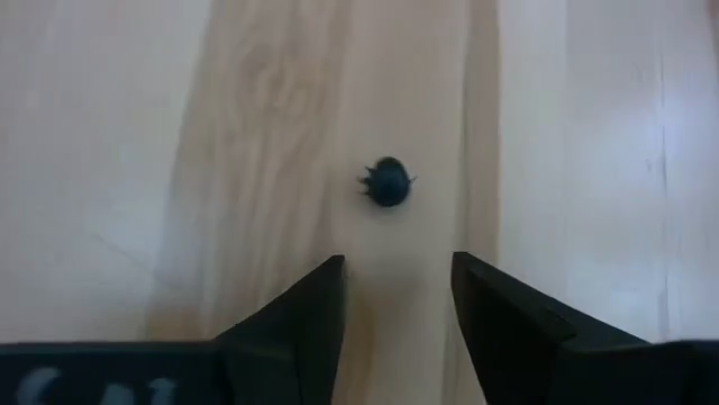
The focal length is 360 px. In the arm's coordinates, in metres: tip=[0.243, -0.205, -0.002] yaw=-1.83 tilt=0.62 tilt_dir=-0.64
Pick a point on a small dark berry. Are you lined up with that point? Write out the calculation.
Small dark berry: pixel (389, 183)
Going straight down, the gripper lands at: (391, 270)
Gap right in the image ~ -0.001 m
Gap up in the image ~ 0.028 m
Image right, in the arm's axes = (cos(yaw), sin(yaw)) = (cos(-1.83), sin(-1.83)) = (-0.256, -0.967)
Image up, in the arm's axes = (-sin(yaw), cos(yaw)) = (0.967, -0.256)
Move = gap right * image right + gap up * image up = -0.001 * (-0.256, -0.967) + 0.028 * (0.967, -0.256) = (0.027, -0.006) m
Target = tip + move = (0.243, -0.205) + (0.027, -0.006) = (0.270, -0.211) m
Distance to move = sqrt(0.027**2 + (-0.006)**2) = 0.028 m
Lined up (within 0.02 m)? 0.028 >= 0.02, so no
